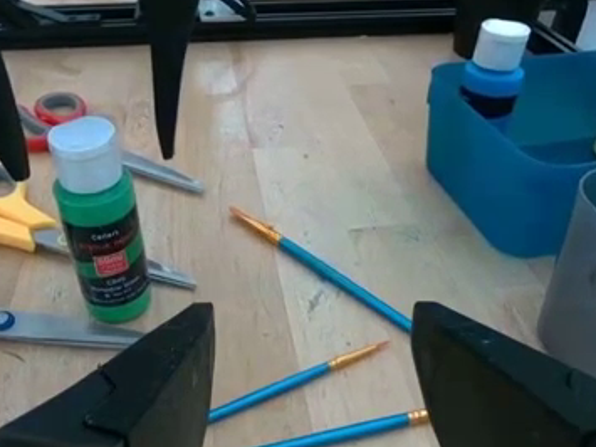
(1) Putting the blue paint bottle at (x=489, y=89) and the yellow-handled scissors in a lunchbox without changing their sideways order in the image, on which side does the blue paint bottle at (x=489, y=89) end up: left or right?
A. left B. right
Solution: B
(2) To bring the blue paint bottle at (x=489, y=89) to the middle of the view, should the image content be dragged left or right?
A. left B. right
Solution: A
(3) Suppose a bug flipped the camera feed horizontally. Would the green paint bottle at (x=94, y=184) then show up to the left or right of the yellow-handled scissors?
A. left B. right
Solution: A
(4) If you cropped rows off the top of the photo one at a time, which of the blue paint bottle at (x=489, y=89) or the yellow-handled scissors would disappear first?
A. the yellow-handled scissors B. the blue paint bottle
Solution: B
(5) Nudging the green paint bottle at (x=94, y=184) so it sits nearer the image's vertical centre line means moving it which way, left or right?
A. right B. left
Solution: A
